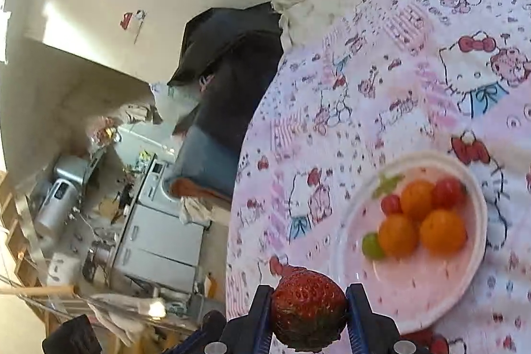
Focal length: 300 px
Does sliding the plate at x=416, y=289 across to the strawberry at x=307, y=302 bring it closer to the camera or take it farther from the camera? Answer in JSON. Answer: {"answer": "closer"}
To get to the plate at x=416, y=289, must the strawberry at x=307, y=302 move right or left in the picture? Answer in JSON. Answer: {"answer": "right"}
Based on the image, is the strawberry at x=307, y=302 less than 4 cm across? Answer in JSON. Answer: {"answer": true}
